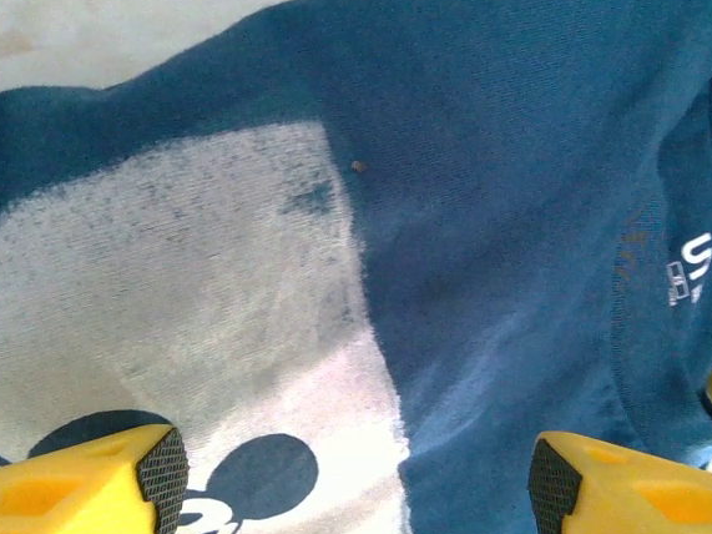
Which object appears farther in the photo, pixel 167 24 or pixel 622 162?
pixel 622 162

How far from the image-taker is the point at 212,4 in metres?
0.121

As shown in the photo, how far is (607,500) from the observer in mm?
67

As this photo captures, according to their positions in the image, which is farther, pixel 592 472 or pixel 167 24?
pixel 167 24

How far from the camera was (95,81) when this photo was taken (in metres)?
0.113

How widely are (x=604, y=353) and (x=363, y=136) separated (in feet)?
0.364

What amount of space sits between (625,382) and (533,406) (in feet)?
0.123

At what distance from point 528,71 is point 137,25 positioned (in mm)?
95

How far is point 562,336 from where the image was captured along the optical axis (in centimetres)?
15.2

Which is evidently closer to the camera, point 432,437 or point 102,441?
point 102,441

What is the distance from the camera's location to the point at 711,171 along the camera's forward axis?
0.168 metres

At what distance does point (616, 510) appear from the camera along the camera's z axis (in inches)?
2.54

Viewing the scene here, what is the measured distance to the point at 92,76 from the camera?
11.3 centimetres

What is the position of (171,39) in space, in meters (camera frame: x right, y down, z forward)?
(-0.045, -0.055, 0.119)

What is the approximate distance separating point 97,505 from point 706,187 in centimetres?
19.6

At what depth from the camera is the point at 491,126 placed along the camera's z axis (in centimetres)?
12.2

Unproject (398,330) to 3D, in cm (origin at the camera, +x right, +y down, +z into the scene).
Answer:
(1.1, 1.6, 12.3)
